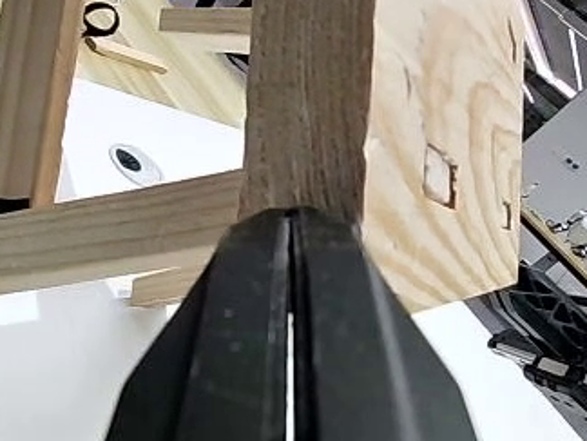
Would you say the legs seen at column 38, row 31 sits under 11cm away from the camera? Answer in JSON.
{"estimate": false}
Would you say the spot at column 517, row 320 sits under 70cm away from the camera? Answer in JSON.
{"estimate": true}
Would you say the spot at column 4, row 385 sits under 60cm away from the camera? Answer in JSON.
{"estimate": true}
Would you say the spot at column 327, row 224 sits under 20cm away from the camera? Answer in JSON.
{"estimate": true}
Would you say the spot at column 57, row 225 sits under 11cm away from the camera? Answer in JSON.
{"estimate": false}
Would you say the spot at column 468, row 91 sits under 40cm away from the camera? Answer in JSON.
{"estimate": true}
